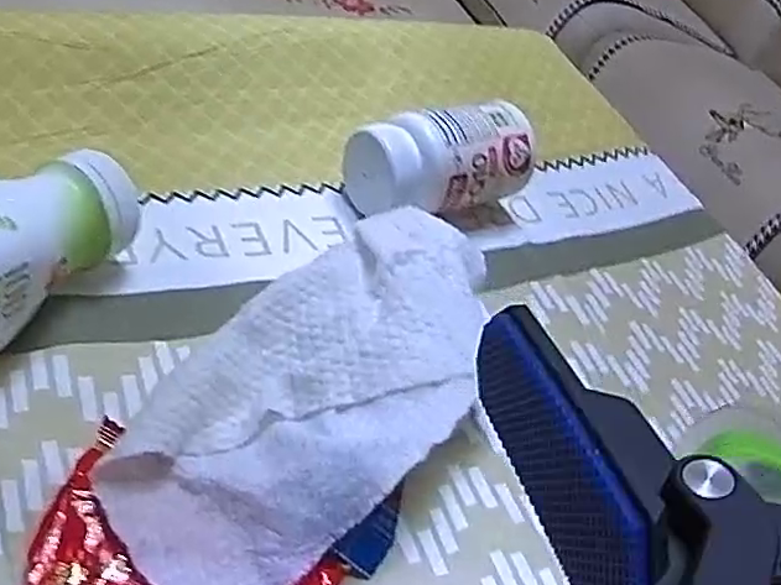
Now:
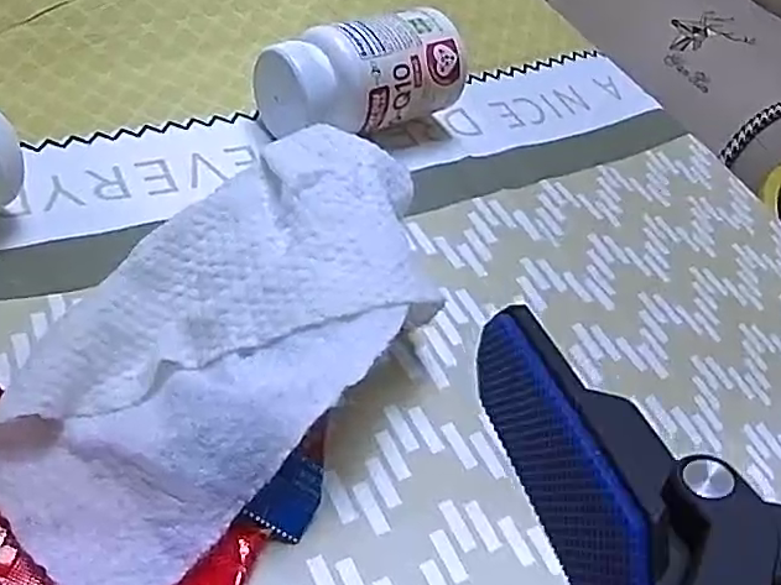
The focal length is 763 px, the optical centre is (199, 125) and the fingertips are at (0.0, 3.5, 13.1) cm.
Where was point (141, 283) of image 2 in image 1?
[249, 339]
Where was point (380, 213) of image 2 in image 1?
[462, 293]
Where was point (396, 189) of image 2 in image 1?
[472, 271]
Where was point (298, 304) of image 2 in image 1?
[391, 369]
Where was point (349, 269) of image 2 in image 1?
[435, 341]
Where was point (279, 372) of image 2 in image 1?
[372, 428]
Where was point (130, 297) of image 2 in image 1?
[239, 350]
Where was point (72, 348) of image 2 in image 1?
[189, 393]
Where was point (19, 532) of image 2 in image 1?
[134, 555]
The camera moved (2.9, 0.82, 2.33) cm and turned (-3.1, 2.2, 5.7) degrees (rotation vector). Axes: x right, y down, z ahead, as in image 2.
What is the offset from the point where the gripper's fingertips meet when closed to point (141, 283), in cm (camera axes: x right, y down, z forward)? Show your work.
Same point in image 1: (249, 339)
Lens distortion: small
Corrected for the turn = (249, 339) rotated by (3.1, -2.2, -5.7) degrees = (238, 290)
Disparity in x = 238 - 141 = 97 px
Pixels from centre = 238 - 199 = 39 px
Depth = (focal length * move right - pixels from centre * move ahead) / disparity = (763 * 2.9 - 39 * 2.33) / 97 = (2212.7 - 90.87) / 97 = 2121.83 / 97 = 21.9 cm
Right of the camera = (x - centre x) * depth / focal length = (141 - 199) * 21.9 / 763 = -1.7 cm
Down from the camera = (y - centre y) * depth / focal length = (283 - 125) * 21.9 / 763 = 4.5 cm
From the fingertips = (right, down, depth) - fingertips = (-1.7, 4.5, 21.9) - (0.0, 3.5, 13.1) = (-1.7, 1.0, 8.8) cm
Between the fingers? no
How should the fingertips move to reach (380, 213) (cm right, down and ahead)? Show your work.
Same point in image 1: (462, 293)
Lens distortion: too large to triangulate
Depth ~ 21.9 cm
Right of the camera = (x - centre x) * depth / focal length = (380 - 199) * 21.9 / 763 = 5.2 cm
Down from the camera = (y - centre y) * depth / focal length = (213 - 125) * 21.9 / 763 = 2.5 cm
From the fingertips = (right, down, depth) - fingertips = (5.2, 2.5, 21.9) - (0.0, 3.5, 13.1) = (5.2, -1.0, 8.8) cm
Between the fingers? no
